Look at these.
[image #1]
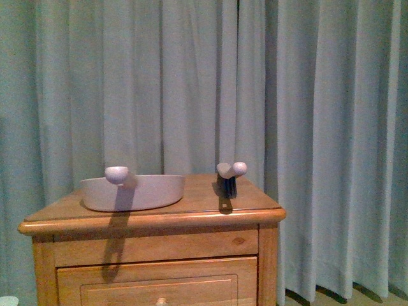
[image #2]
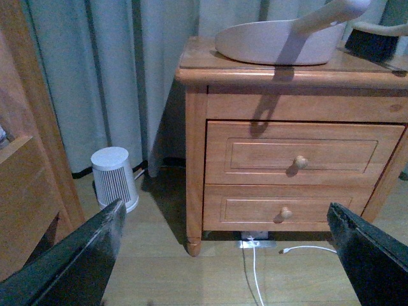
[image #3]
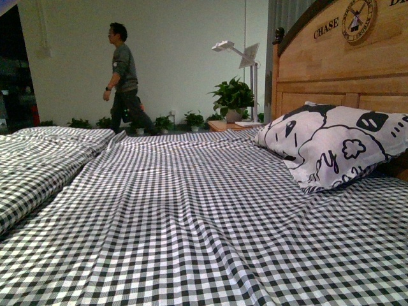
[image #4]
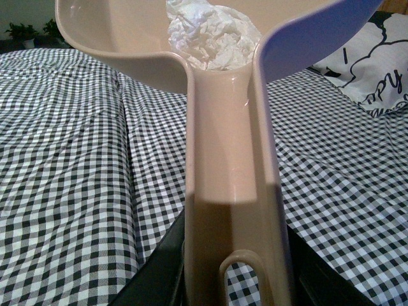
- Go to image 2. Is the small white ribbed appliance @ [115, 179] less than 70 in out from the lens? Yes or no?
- Yes.
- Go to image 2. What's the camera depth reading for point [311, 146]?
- 19 in.
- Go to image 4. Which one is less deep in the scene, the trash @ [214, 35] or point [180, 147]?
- The trash @ [214, 35].
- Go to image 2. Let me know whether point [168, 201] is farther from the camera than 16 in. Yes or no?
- Yes.
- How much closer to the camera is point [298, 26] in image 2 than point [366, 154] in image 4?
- 9 in.
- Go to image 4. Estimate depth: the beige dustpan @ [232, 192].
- 4 in.
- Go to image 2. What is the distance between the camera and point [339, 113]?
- 18 in.
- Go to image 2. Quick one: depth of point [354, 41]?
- 23 in.
